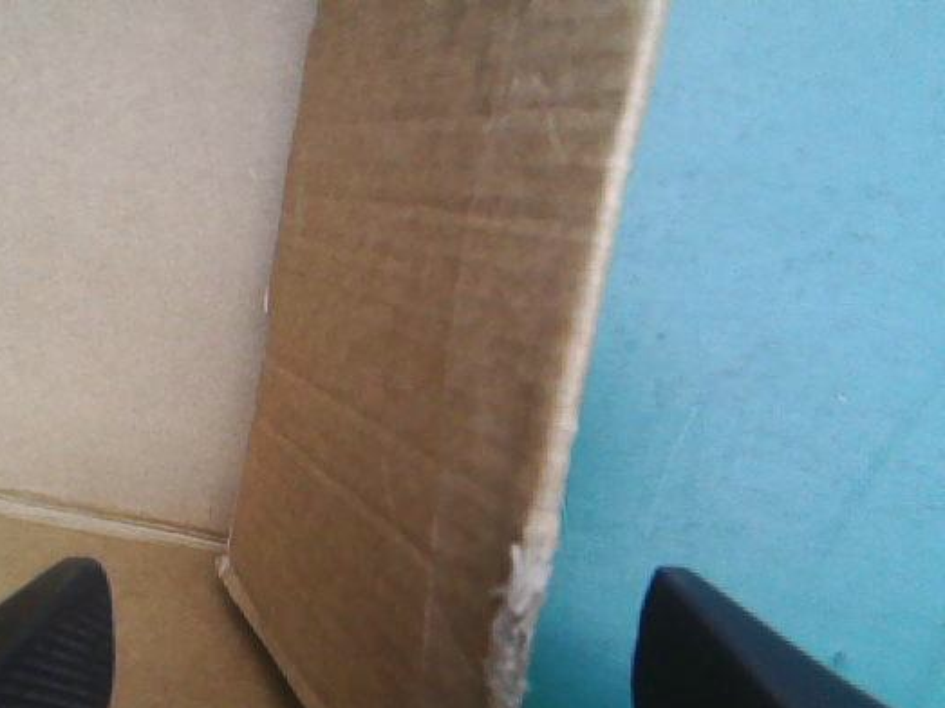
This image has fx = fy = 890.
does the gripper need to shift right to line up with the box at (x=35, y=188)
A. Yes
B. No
B
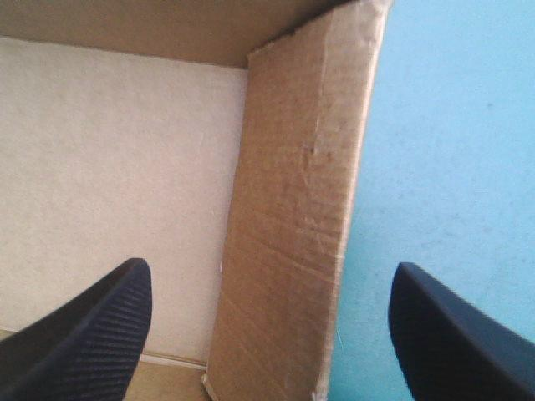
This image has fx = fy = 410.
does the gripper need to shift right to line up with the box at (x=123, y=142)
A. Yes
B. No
B
